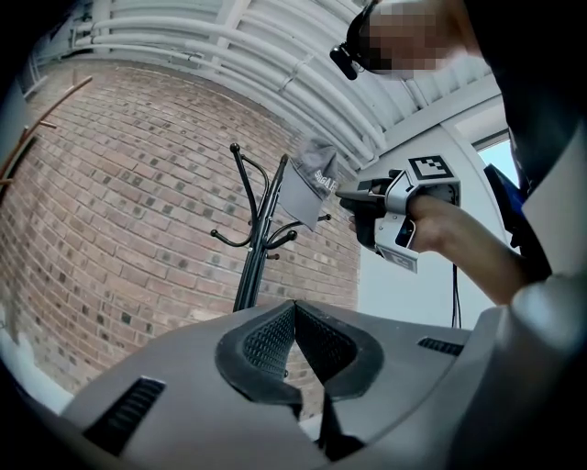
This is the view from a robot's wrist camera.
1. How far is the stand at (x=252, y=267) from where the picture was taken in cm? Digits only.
32.6
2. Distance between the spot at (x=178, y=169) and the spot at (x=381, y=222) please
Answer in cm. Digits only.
78.2
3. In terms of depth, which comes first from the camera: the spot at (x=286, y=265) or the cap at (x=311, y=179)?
cap at (x=311, y=179)
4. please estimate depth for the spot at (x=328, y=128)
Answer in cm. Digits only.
109.2
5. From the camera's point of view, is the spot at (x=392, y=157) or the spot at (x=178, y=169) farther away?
spot at (x=392, y=157)
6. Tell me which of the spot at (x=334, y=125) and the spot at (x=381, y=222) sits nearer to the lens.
spot at (x=381, y=222)
